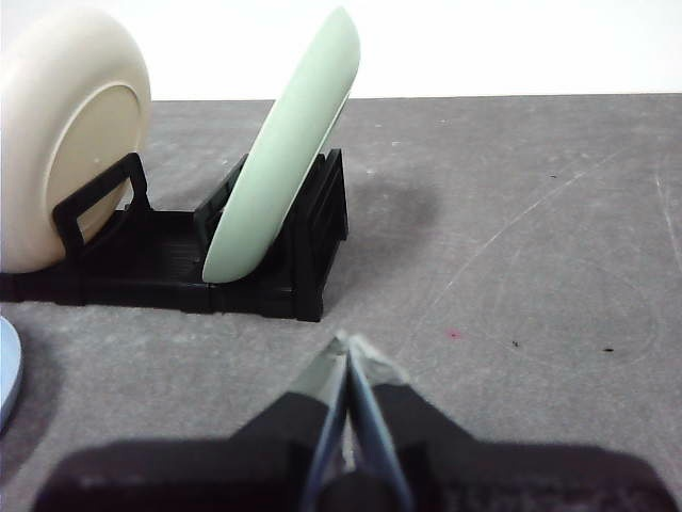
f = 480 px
Q: Length of the straight line joining the spot at (508, 163) and the spot at (540, 495)? Answer in centimetres.
A: 49.0 cm
Q: Find how much deeper the spot at (507, 252) is than the spot at (540, 495) in this image. Answer in centimetres.
A: 31.8 cm
Q: The spot at (570, 267) is it farther from camera than the spot at (13, 74)? Yes or no?
A: yes
Q: For this image, determine the depth of the spot at (258, 85). Answer in centimetres.
A: 76.4 cm
Q: Is the spot at (508, 163) more distant from the camera than 70 cm? Yes or no?
A: no
Q: What's the range from the camera to the spot at (617, 354)? Answer in centimetres.
A: 27.8 cm
